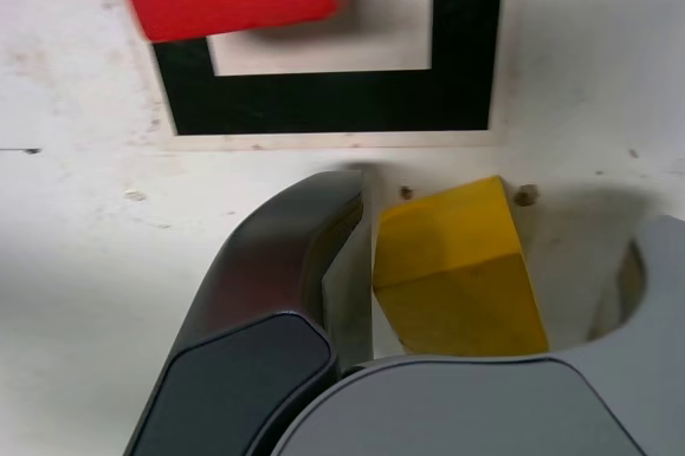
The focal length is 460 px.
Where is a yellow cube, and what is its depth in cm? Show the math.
Pixel: (421, 287)
Opposite edges: (379, 302), (523, 262)
Span in the image = sqrt((523 - 379)^2 + (302 - 262)^2) = 149 px
True span ≈ 3.7 cm
Distance = focal length * true span / span in the image = 460 * 3.7 / 149 = 11.4 cm
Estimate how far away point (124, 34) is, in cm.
13.2
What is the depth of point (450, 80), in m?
0.128
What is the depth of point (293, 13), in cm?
8.5
